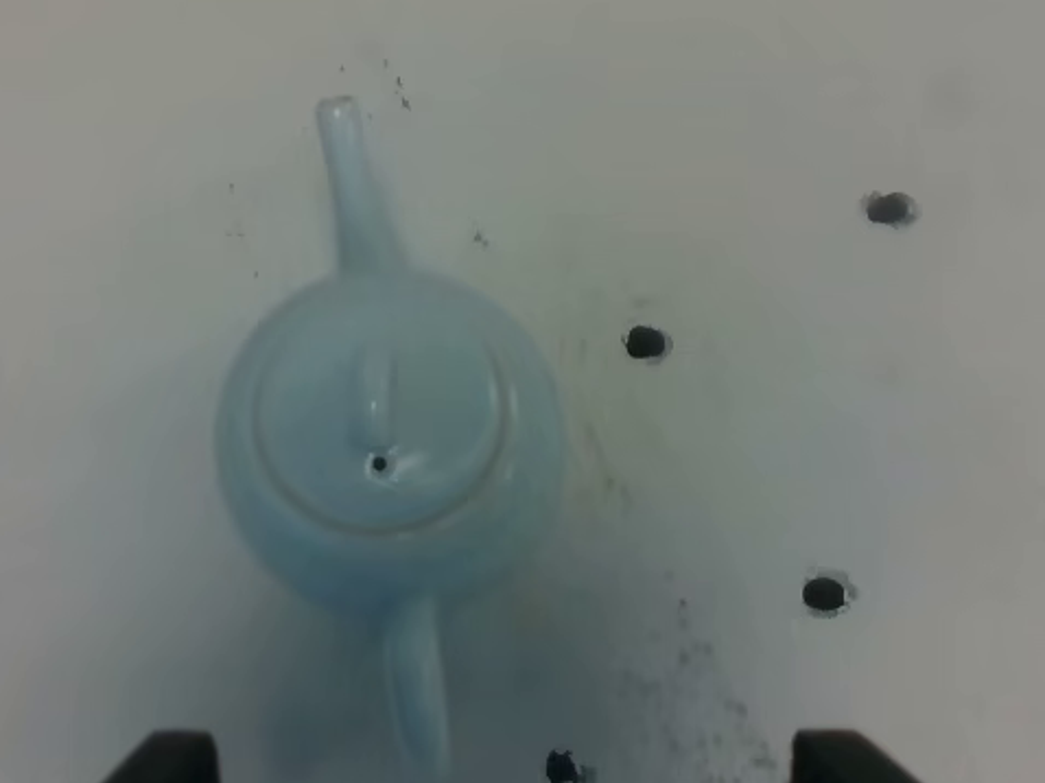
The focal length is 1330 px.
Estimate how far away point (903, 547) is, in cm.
30.2
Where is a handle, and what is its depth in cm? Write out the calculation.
Location: (418, 696)
Edge pixels: (390, 690), (445, 685)
Size in pixels = √((445 − 390)² + (690 − 685)²) = 55 px
Physical size ≈ 1.2 cm
Depth = focal length × physical size ÷ size in pixels = 1330 × 1.2 ÷ 55 = 29.0 cm
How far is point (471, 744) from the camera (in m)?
0.300
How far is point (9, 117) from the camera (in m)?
0.344
